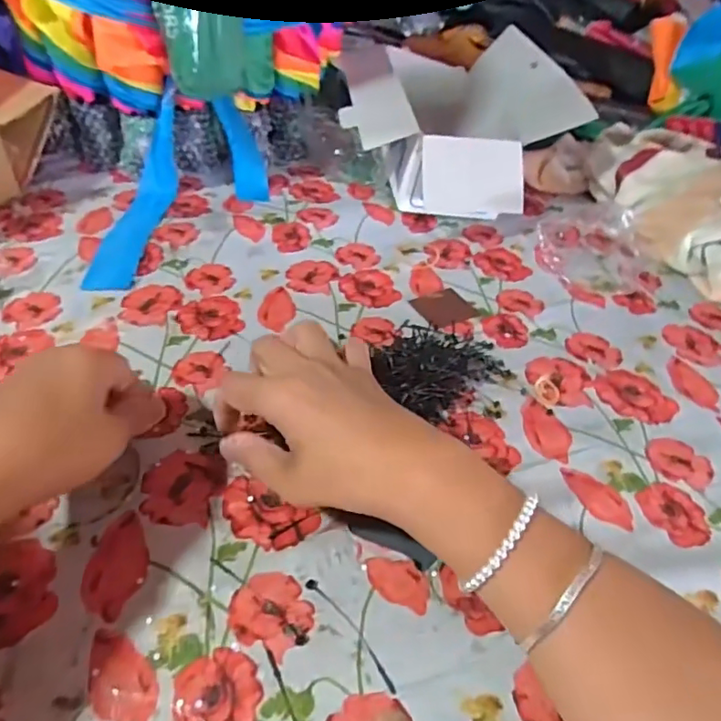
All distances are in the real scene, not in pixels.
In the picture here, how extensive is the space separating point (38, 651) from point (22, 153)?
46.4cm

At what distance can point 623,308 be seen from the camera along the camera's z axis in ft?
1.52

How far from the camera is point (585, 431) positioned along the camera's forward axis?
1.191 feet

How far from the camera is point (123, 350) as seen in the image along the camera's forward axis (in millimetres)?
388

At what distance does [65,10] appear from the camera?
0.46 m

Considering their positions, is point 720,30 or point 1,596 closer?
point 1,596

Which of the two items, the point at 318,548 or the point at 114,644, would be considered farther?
the point at 318,548

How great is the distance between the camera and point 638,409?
381 mm

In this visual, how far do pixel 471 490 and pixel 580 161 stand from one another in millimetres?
497

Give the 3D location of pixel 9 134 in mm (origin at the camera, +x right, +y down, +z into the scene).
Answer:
(-331, -213, 519)

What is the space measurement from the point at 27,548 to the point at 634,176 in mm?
586

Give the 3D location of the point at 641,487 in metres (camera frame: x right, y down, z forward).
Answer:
(0.169, 0.077, 0.332)

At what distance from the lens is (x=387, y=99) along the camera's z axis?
21.05 inches

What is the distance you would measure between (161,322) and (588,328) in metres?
0.34

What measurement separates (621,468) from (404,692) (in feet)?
0.63

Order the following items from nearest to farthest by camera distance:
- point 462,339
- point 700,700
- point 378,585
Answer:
point 700,700 < point 378,585 < point 462,339

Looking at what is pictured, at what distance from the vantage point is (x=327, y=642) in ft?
0.84

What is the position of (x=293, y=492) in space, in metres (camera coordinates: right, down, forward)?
(-0.032, 0.063, 0.262)

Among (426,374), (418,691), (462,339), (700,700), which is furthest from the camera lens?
(462,339)

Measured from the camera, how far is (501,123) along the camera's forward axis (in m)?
0.64

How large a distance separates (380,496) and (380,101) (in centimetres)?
42.2

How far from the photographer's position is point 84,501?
11.79 inches

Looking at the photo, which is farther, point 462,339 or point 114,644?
point 462,339
